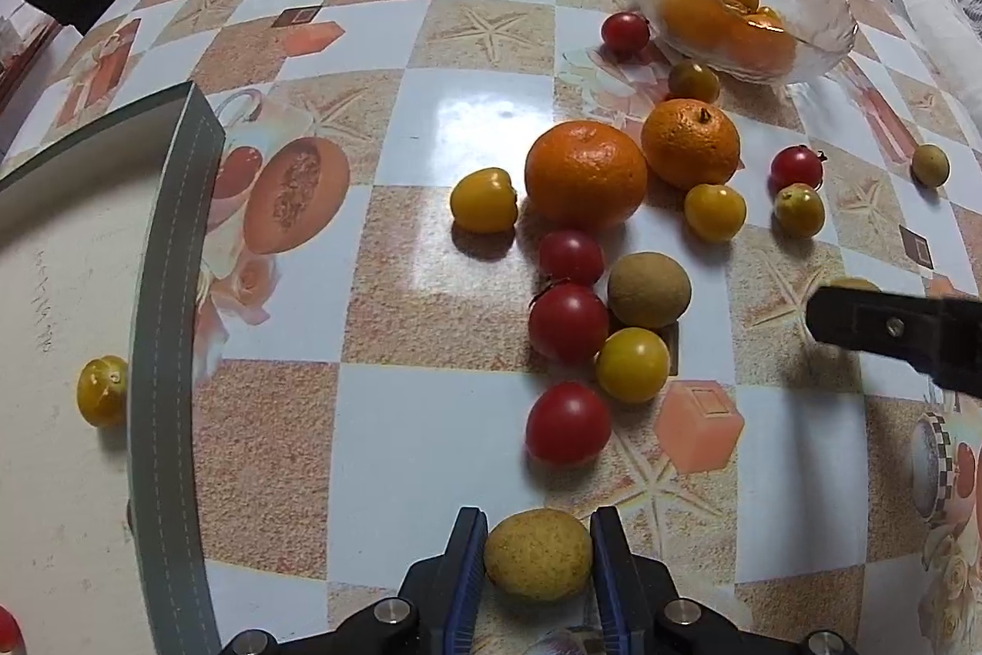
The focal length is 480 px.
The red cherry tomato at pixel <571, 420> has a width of 0.022 m.
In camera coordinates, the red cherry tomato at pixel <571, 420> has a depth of 0.123 m.
